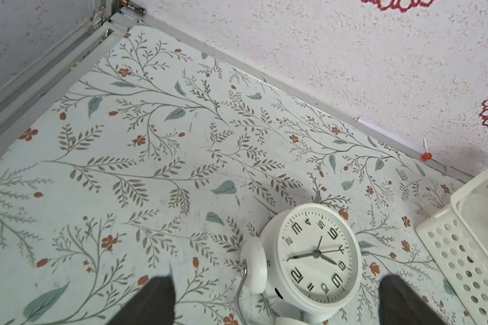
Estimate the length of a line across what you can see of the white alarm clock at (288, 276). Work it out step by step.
Actual span ~ 12.5 cm
Endpoints: (244, 275), (360, 279)
Span in the image = sqrt((360 - 244)**2 + (279 - 275)**2) = 116 px
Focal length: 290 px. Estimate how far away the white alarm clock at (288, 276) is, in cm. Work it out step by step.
Depth = focal length * actual span / span in the image = 290 * 12.5 / 116 = 31.2 cm
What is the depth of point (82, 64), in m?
0.395
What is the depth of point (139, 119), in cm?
36.2
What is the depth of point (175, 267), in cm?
28.7
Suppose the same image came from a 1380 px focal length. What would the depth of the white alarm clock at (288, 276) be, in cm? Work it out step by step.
Depth = focal length * actual span / span in the image = 1380 * 12.5 / 116 = 148.7 cm
